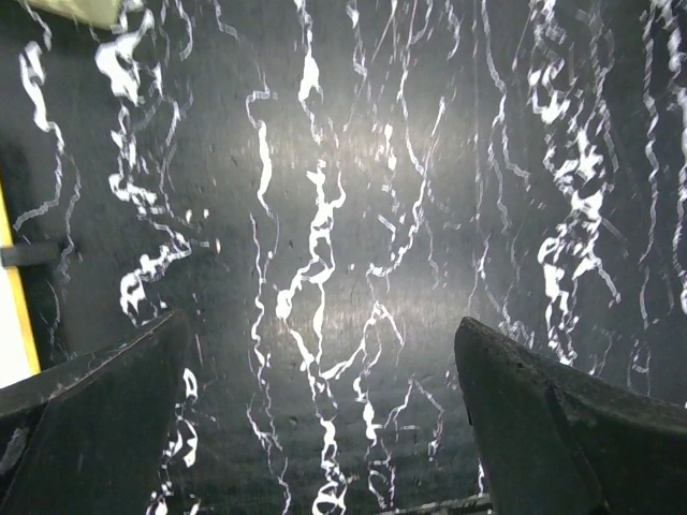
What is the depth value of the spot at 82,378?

88 mm.

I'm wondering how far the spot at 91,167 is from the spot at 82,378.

256 mm.

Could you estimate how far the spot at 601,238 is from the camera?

390 mm.

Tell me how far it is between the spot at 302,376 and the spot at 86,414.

271 mm.

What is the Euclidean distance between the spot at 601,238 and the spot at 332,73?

257 mm.

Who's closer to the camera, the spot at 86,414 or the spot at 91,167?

The spot at 86,414.

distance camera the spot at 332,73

327 mm.

